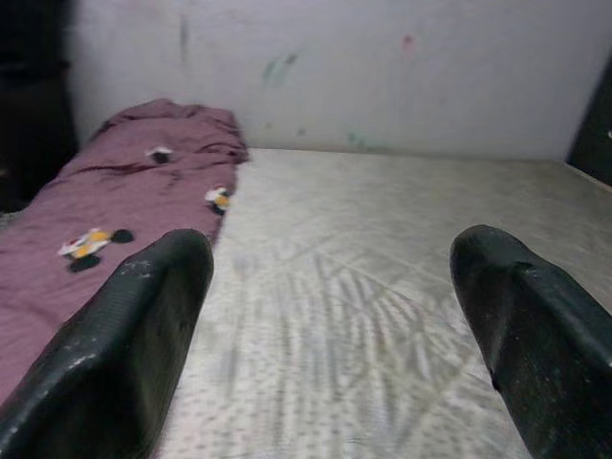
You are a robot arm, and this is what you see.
[request] Estimate depth: the surface at (405, 443).
[reply] 47 cm.
[request] Estimate depth: the surface at (138, 207).
[reply] 89 cm.
[request] Estimate depth: the surface at (578, 264).
[reply] 85 cm.
[request] Estimate depth: the surface at (39, 274).
[reply] 68 cm.
[request] Estimate depth: the surface at (418, 411).
[reply] 51 cm.
